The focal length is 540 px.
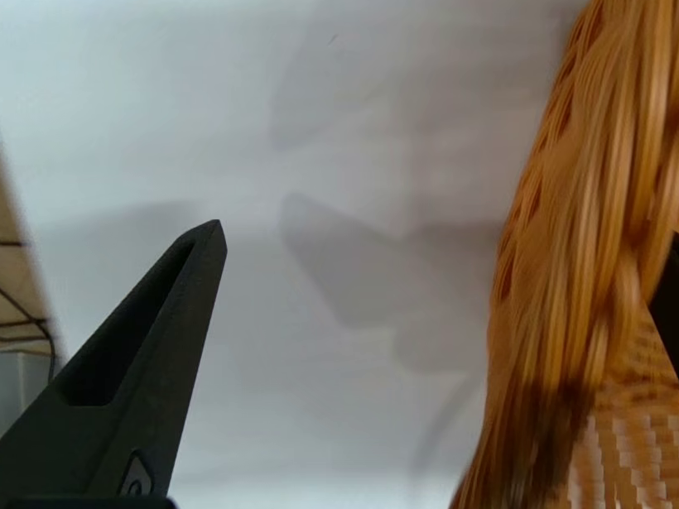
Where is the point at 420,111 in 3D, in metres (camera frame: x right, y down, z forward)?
(0.024, -0.042, 0.154)

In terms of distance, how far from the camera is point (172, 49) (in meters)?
0.14

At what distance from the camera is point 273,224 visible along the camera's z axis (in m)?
0.16

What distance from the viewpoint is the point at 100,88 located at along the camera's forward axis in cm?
14.7

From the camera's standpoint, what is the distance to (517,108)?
15.5 centimetres

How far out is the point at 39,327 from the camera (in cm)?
100.0

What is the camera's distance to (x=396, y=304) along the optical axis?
0.585 feet

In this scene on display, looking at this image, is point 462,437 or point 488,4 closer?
point 488,4

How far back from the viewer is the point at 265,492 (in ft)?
0.67

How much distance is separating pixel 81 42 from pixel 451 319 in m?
0.14

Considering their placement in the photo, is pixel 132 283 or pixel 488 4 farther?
pixel 132 283

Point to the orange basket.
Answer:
[627, 204]

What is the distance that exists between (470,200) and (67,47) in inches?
4.64

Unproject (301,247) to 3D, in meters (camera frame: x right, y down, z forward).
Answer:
(-0.011, -0.002, 0.168)

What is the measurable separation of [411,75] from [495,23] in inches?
1.08

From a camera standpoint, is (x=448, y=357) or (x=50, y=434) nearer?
(x=50, y=434)

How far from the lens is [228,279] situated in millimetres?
171

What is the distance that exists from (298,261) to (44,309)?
96.9 centimetres
